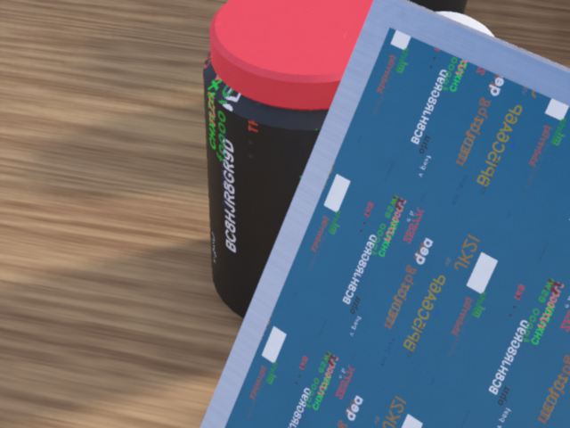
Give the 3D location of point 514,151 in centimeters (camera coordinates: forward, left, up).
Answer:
(30.6, -6.3, 1.7)

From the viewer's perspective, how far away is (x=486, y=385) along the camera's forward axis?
1.016 feet

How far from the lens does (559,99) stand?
29.9 centimetres

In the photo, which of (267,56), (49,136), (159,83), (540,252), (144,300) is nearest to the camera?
(540,252)

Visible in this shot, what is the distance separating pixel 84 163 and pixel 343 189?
25.7cm

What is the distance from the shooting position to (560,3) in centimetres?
69.3

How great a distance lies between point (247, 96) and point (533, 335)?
0.148 meters

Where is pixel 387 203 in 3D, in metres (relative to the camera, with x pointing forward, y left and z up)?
(0.328, -0.030, 0.003)

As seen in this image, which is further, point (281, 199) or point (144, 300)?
point (144, 300)

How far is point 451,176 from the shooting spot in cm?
31.6

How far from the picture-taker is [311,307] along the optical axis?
34.2cm

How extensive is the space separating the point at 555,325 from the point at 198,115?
331mm

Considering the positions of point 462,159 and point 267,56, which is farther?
point 267,56

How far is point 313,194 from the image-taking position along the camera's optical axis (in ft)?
1.125

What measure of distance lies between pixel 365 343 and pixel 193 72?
32.9 cm

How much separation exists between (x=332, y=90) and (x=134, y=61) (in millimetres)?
270

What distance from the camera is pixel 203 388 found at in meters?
0.449

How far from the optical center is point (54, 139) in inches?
22.76

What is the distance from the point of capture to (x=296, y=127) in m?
0.397

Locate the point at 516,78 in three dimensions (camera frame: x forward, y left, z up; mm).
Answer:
(306, -64, 37)

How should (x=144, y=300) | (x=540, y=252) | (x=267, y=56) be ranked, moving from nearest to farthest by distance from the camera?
(x=540, y=252) → (x=267, y=56) → (x=144, y=300)

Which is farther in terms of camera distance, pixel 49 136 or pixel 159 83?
pixel 159 83

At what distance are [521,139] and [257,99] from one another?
12.1 centimetres
